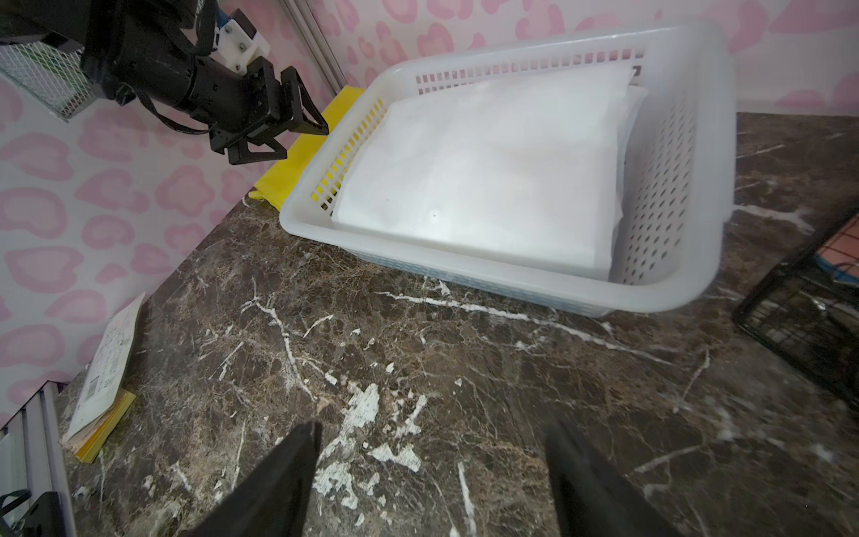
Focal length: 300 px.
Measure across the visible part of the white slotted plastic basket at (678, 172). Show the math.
Physical span ≈ 35.5 cm
Opposite edges: (287, 200), (734, 161)
Apparent span = sqrt((734 - 287)^2 + (200 - 161)^2) = 449 px
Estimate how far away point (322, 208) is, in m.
0.34
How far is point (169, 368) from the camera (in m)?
0.41
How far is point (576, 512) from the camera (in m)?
0.08
